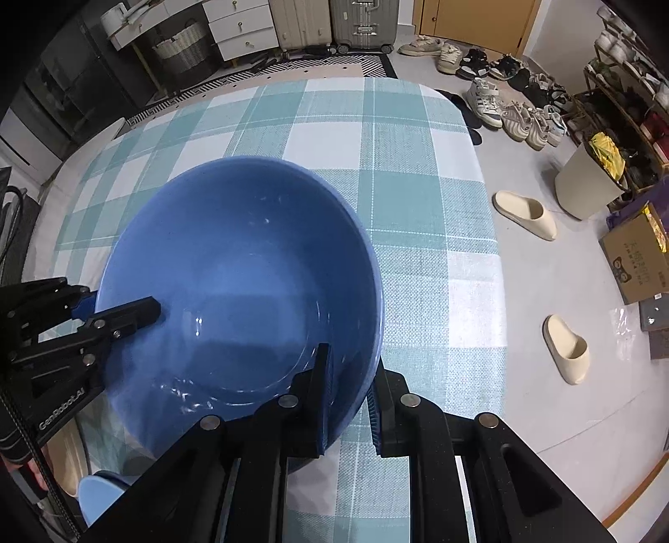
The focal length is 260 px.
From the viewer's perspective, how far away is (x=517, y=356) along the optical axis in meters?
0.583

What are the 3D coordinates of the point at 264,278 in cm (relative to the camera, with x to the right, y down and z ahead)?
(-5.9, -0.8, 17.8)

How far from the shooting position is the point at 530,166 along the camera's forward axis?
738mm

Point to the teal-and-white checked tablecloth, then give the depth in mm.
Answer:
(418,176), 213 mm

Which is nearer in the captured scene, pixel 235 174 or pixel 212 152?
pixel 235 174

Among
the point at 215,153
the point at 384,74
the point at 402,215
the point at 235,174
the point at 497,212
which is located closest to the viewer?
the point at 235,174

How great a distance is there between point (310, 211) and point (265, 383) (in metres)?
0.116

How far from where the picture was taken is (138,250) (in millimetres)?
126

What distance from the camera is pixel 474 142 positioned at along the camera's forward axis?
75.9cm

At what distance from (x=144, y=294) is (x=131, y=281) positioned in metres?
0.014

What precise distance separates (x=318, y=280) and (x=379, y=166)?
0.129 m

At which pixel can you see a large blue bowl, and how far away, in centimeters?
(242,267), 17.7 centimeters

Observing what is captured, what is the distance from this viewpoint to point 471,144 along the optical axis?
0.729ft

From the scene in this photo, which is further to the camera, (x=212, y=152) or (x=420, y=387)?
(x=212, y=152)

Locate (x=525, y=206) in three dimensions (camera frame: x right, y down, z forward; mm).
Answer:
(590, -275, 662)

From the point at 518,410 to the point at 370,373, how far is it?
2.387ft

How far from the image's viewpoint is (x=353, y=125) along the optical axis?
23.4 centimetres

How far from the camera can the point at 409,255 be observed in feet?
0.638

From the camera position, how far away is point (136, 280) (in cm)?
13.0

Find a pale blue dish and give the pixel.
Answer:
[100, 497]
